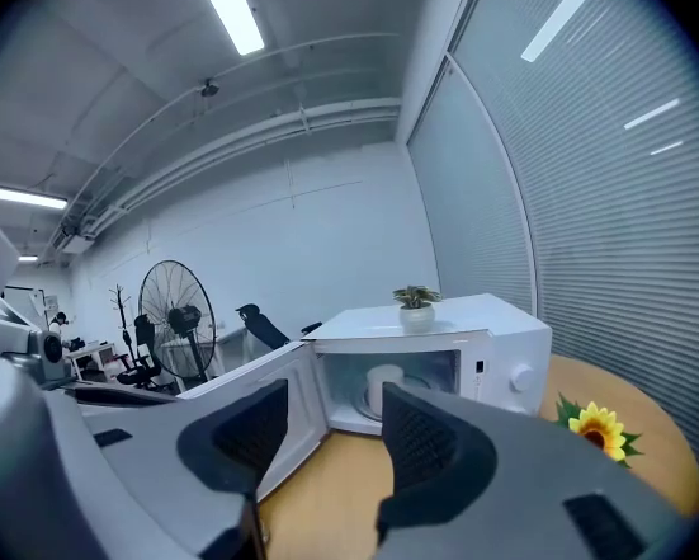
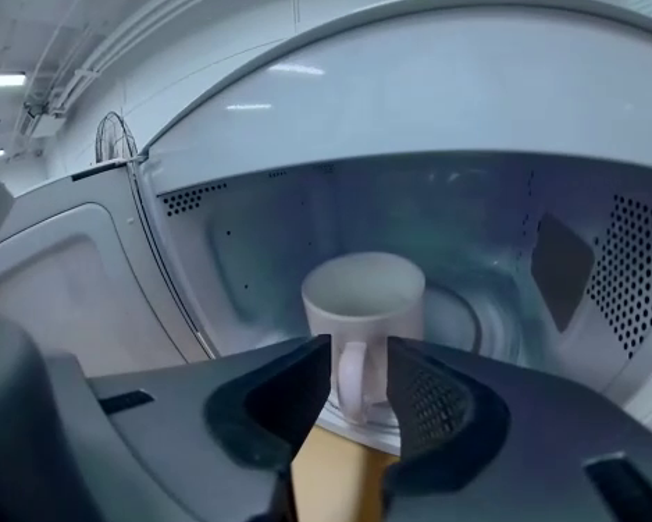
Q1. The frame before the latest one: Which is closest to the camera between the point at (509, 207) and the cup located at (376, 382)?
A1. the cup located at (376, 382)

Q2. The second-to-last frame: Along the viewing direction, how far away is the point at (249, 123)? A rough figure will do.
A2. about 1.7 m

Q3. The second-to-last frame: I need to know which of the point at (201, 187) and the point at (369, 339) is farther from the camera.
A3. the point at (201, 187)

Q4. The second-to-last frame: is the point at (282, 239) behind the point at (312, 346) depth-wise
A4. yep

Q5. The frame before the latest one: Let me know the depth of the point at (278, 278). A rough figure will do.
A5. about 2.0 m

